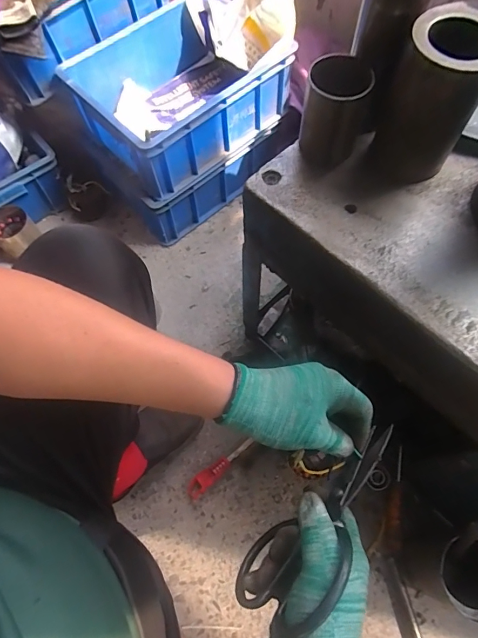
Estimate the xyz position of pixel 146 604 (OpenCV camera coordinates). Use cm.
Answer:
(-8.7, 26.7, 35.2)

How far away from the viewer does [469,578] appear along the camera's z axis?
61.4cm

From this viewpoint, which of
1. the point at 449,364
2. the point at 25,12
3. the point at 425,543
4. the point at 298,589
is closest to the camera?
the point at 298,589

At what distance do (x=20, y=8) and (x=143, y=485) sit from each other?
2.815 feet

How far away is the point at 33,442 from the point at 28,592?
0.178m

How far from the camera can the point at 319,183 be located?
19.06 inches

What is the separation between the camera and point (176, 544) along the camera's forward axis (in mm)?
711

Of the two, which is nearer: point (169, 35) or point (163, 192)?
point (163, 192)

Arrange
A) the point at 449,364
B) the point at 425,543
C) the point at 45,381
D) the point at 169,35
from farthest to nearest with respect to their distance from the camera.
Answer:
the point at 169,35 > the point at 425,543 > the point at 449,364 > the point at 45,381

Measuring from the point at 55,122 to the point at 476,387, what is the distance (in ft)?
3.130

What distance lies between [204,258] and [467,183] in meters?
0.601

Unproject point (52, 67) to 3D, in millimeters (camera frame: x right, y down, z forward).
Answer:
(-366, -492, 832)

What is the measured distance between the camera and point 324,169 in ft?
1.619

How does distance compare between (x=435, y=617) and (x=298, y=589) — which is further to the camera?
(x=435, y=617)

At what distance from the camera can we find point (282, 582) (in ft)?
1.032

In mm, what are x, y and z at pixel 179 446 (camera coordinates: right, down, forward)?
(-115, 250, 756)

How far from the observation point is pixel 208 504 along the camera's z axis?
73.8 cm

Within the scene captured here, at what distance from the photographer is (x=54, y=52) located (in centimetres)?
82.4

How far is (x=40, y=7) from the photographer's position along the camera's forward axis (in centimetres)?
72.4

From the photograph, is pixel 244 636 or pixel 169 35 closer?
pixel 244 636

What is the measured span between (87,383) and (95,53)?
79.9 cm

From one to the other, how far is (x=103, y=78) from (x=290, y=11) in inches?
15.92

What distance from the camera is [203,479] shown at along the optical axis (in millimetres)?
747
